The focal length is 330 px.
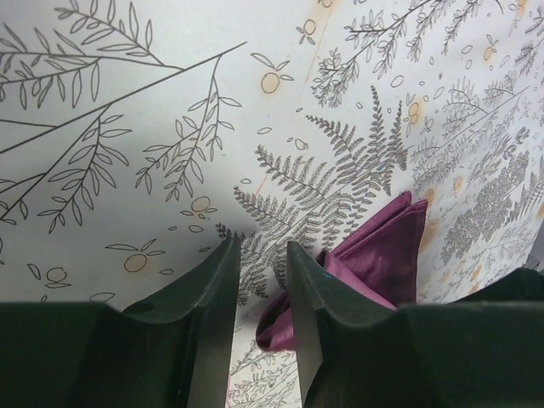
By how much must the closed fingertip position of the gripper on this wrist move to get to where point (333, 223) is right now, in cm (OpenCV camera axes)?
(4.1, -0.9, 4.3)

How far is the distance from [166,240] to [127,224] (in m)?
0.017

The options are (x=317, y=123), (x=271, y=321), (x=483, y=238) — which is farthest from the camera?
(x=483, y=238)

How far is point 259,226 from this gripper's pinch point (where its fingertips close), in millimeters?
14

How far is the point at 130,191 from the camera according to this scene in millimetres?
117

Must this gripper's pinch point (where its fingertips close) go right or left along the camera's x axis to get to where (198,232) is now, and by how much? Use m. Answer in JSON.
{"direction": "left", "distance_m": 0.027}

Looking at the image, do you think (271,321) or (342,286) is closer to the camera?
(342,286)

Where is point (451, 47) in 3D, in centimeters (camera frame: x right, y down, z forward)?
(10.9, -9.4, 19.3)

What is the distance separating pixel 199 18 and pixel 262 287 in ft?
0.420

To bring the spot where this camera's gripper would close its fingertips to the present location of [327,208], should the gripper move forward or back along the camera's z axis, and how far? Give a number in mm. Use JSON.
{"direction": "forward", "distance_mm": 35}

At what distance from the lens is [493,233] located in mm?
381

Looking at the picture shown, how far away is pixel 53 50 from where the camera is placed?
89mm

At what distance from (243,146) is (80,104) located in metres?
0.061

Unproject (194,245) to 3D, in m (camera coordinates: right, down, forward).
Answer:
(-0.030, 0.016, 0.142)

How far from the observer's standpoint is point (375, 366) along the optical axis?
1.59 inches

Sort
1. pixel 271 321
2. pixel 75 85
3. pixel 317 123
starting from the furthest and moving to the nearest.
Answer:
1. pixel 271 321
2. pixel 317 123
3. pixel 75 85

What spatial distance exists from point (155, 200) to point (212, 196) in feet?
0.077

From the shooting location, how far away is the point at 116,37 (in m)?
0.096

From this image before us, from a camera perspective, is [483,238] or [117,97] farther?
[483,238]

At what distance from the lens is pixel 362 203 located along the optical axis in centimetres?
20.2

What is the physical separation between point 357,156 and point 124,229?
0.124 meters

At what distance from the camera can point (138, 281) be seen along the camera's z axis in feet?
0.437

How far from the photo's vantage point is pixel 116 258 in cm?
12.4

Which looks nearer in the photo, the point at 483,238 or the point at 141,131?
the point at 141,131

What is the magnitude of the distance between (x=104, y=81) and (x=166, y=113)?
0.021 meters

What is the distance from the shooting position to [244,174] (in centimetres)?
14.3

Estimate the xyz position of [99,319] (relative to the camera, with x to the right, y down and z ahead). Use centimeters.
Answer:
(-1.7, 1.1, 3.3)
